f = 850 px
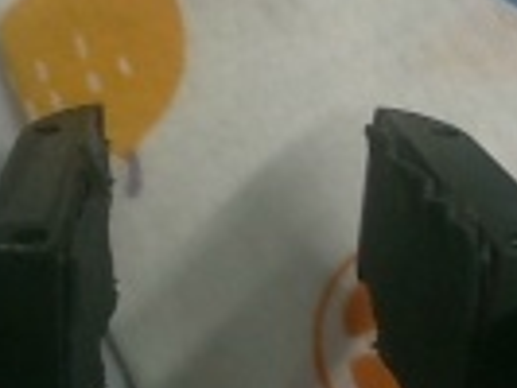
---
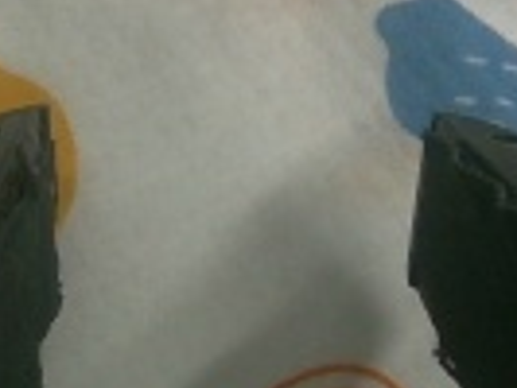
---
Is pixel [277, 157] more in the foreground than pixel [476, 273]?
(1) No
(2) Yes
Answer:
(1)
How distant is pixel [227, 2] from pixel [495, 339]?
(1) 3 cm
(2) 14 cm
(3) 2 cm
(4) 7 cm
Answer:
(4)
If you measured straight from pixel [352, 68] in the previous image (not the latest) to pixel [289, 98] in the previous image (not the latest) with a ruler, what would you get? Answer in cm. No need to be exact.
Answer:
1 cm
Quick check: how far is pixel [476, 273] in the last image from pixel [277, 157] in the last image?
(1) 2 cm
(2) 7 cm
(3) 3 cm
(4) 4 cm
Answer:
(4)
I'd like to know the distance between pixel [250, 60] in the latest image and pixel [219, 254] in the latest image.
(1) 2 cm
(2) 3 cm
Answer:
(2)
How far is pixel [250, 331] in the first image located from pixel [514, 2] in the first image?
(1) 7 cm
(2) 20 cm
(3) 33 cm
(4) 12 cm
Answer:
(1)
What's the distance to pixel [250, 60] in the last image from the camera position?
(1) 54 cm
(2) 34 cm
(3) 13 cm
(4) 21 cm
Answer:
(3)
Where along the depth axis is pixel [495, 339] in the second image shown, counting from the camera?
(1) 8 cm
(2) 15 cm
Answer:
(1)
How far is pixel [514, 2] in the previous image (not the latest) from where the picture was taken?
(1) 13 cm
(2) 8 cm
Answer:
(1)
